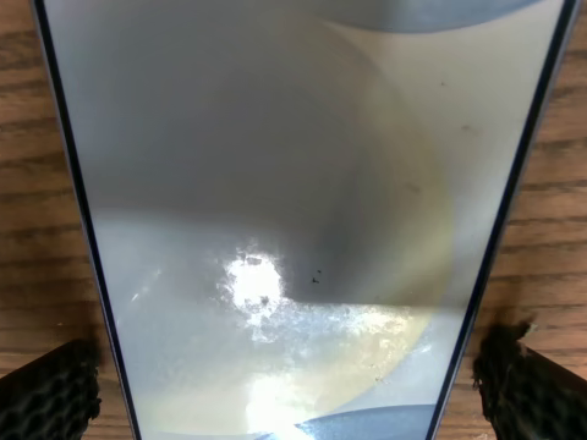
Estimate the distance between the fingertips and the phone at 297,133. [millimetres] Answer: 57 millimetres
